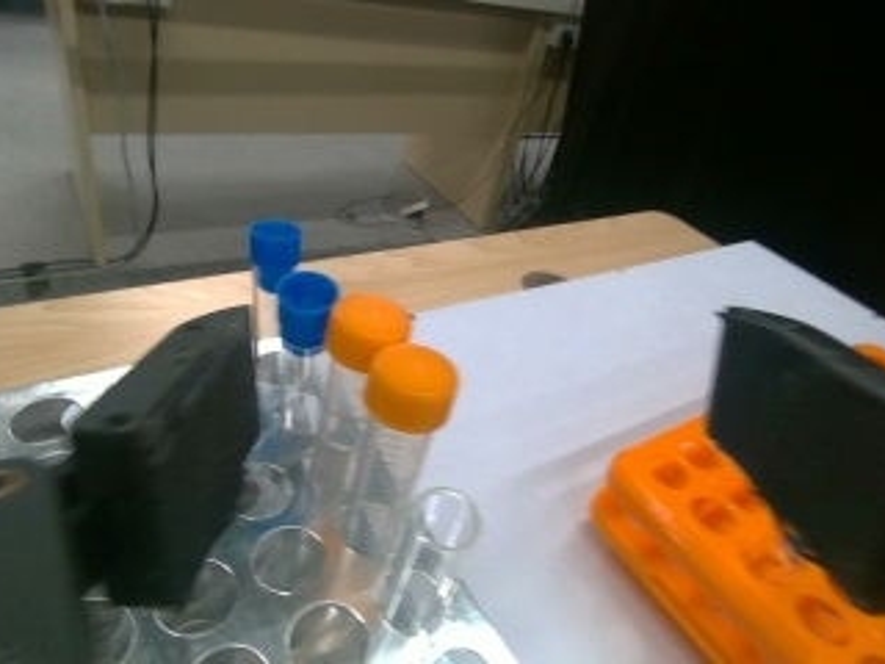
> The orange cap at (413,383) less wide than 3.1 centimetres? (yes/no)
Yes
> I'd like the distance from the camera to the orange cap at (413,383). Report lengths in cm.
13.4 centimetres
